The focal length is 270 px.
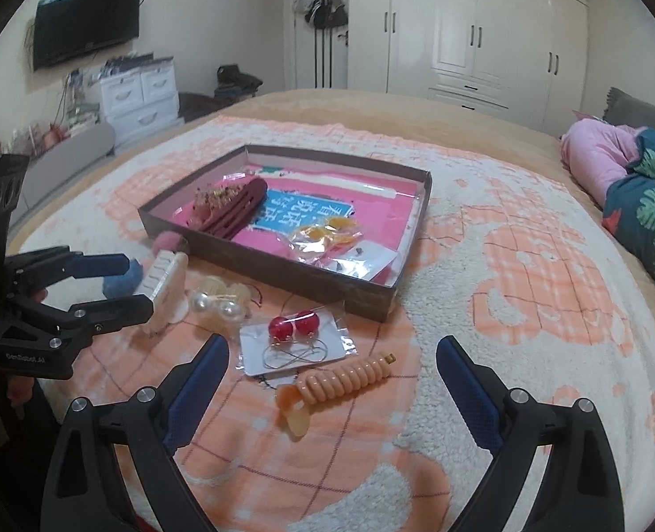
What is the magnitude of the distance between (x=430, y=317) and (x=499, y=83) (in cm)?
269.7

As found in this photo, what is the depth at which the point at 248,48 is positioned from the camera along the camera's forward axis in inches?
80.97

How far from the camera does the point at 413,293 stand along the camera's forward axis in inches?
8.69

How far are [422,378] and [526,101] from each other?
282.1 centimetres

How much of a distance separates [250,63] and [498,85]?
2.47m

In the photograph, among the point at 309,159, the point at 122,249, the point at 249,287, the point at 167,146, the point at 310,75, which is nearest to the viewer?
the point at 249,287

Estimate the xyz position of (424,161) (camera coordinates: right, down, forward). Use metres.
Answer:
(0.171, -0.185, 0.435)

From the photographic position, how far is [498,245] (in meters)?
0.27

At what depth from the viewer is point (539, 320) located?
187mm

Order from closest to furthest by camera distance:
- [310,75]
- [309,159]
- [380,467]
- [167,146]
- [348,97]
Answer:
[380,467] → [309,159] → [167,146] → [348,97] → [310,75]

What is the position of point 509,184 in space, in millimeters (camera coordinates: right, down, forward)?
(337, -151, 406)

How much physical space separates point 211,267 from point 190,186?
0.17 metres

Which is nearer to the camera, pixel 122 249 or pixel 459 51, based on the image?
pixel 122 249

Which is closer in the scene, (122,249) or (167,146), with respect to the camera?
(122,249)

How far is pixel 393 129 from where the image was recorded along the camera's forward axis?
636 millimetres

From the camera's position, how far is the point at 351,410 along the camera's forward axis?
14.6cm

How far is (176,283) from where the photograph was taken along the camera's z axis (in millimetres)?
195

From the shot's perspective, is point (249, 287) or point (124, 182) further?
point (124, 182)

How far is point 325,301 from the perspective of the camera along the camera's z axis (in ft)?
0.69

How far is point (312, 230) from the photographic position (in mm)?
259

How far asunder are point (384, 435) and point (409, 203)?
0.908 ft

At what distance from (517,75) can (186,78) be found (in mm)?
2876

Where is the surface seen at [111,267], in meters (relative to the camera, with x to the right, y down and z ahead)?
(-0.180, 0.002, 0.173)
